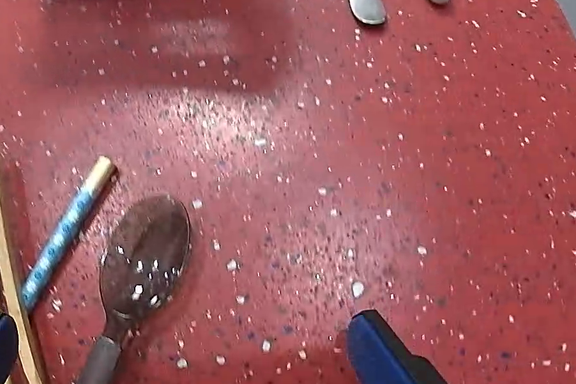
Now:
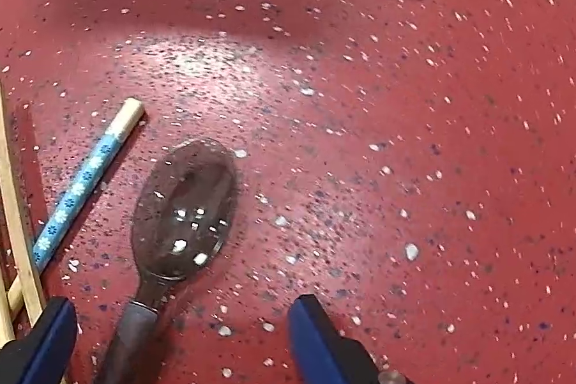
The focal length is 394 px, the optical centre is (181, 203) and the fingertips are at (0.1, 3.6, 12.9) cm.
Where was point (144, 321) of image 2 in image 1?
[110, 354]
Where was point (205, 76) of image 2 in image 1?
[169, 132]
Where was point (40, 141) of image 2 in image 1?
[29, 196]
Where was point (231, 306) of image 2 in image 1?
[187, 341]
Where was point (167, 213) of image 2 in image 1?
[131, 261]
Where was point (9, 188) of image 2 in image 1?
[1, 238]
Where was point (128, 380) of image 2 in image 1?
out of view
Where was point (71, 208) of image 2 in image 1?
[53, 256]
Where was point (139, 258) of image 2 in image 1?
[106, 300]
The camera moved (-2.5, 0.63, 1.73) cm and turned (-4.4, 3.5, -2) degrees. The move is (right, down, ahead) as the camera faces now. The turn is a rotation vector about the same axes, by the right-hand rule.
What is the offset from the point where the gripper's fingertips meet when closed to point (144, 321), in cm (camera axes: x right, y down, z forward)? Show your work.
In image 1: (110, 354)
Lens distortion: small
With the camera's turn undone = (110, 354) rotated by (4.4, -3.5, 2) degrees = (82, 319)
Disparity in x = 82 - 144 = -62 px
Pixels from centre = 82 - 181 = -99 px
Depth = (focal length * move right - pixels from centre * move ahead) / disparity = (394 * (-2.5) - (-99) * 1.73) / (-62) = (-985 - (-171.27)) / (-62) = -813.73 / (-62) = 13.1 cm
Right of the camera: about -1.3 cm
Down from the camera: about 4.1 cm
Offset = (right, down, depth) - fingertips = (-1.3, 4.1, 13.1) - (0.1, 3.6, 12.9) = (-1.4, 0.5, 0.2) cm
Would the fingertips close on that exact spot? yes
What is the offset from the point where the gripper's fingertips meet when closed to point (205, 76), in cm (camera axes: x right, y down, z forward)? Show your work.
In image 1: (169, 132)
Lens distortion: small
With the camera's turn undone = (169, 132) rotated by (4.4, -3.5, 2) degrees = (147, 99)
Disparity in x = 147 - 205 = -58 px
Pixels from centre = 147 - 181 = -34 px
Depth = (focal length * move right - pixels from centre * move ahead) / disparity = (394 * (-2.5) - (-34) * 1.73) / (-58) = (-985 - (-58.82)) / (-58) = -926.18 / (-58) = 16.0 cm
Right of the camera: about 1.0 cm
Down from the camera: about -5.4 cm
Offset = (right, down, depth) - fingertips = (1.0, -5.4, 16.0) - (0.1, 3.6, 12.9) = (0.9, -9.0, 3.1) cm
Would the fingertips close on that exact spot? no
